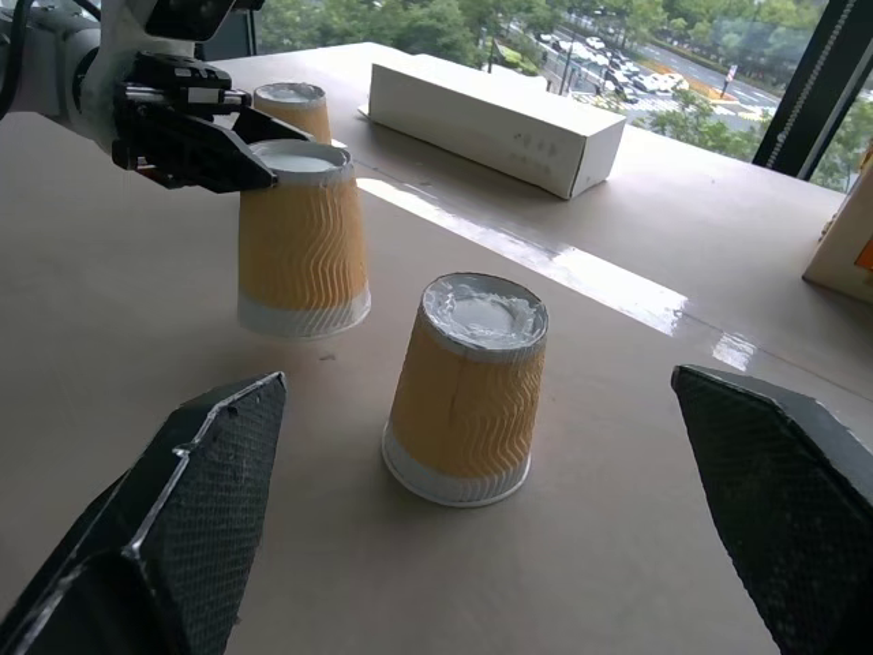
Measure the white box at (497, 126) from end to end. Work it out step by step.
Actual size ≈ 28.0 cm
Opposite edges: (372, 87), (612, 163)
Size in pixels = √((612 − 372)² + (163 − 87)²) = 252 px
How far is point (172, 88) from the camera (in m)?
0.280
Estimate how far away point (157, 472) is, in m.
0.065
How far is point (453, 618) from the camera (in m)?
0.201
